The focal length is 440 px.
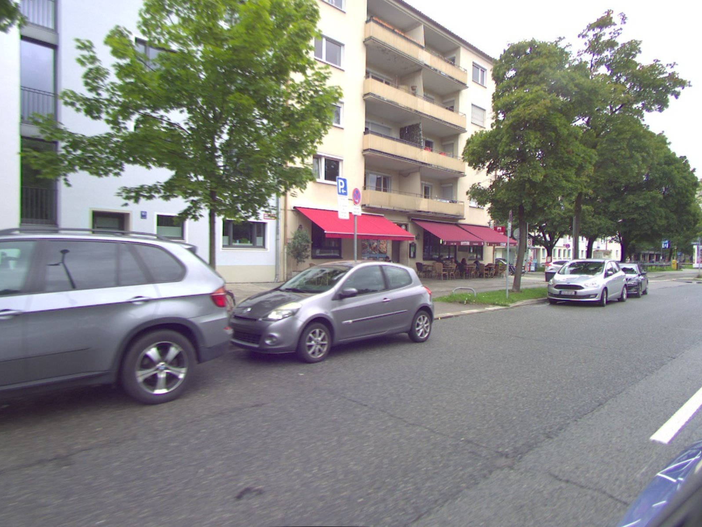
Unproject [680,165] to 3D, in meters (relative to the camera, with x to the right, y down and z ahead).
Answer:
(33.24, -9.58, 46.37)

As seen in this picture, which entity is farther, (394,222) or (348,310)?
(394,222)

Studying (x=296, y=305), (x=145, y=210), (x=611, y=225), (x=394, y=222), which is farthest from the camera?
(x=611, y=225)

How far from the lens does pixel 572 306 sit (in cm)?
1470

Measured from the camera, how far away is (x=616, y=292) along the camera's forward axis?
16152 mm

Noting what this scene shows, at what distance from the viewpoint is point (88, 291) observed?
13.3 feet

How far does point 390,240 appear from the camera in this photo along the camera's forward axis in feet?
80.3

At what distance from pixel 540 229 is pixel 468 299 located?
4383cm

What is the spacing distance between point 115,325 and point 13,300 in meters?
0.88

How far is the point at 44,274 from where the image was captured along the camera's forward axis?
3859mm

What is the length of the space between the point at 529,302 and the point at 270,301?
11.9m

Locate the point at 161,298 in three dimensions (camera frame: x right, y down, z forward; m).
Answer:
(-2.02, 0.36, 4.52)

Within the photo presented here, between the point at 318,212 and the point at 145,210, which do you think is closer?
the point at 145,210

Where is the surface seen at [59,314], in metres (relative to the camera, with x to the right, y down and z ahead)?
(-2.69, 0.45, 3.85)

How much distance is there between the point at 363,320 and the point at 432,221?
20.0 meters

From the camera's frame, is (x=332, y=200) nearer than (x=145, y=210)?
No

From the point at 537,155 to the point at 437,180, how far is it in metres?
13.0

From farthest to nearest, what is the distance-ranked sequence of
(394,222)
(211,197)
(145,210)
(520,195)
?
(394,222)
(520,195)
(145,210)
(211,197)

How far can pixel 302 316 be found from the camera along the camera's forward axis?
6.24m

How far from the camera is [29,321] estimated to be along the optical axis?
12.1 feet

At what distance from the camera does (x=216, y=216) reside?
856 centimetres

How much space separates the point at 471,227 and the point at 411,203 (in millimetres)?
5838

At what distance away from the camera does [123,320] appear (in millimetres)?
4250
